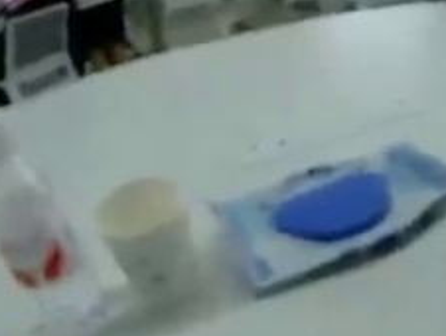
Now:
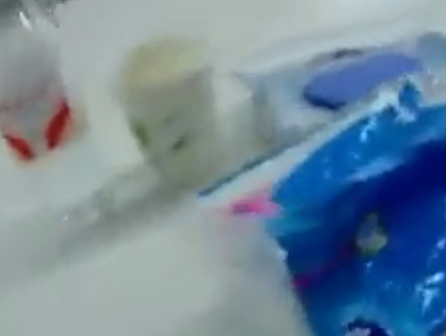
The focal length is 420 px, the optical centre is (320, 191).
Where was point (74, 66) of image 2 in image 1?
[75, 166]
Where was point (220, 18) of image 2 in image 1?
[209, 123]
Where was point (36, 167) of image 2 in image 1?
[37, 290]
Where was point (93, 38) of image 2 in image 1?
[94, 135]
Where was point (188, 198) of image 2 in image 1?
[167, 321]
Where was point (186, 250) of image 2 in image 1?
out of view
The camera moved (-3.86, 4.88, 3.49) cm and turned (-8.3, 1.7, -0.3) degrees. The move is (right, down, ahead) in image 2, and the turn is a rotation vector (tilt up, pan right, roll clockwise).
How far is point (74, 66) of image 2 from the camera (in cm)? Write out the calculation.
Same point in image 1: (75, 166)
Lens distortion: too large to triangulate
Estimated depth ≈ 43.8 cm
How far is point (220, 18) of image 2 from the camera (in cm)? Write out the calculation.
Same point in image 1: (209, 123)
Lens distortion: too large to triangulate
Estimated depth ≈ 49.8 cm
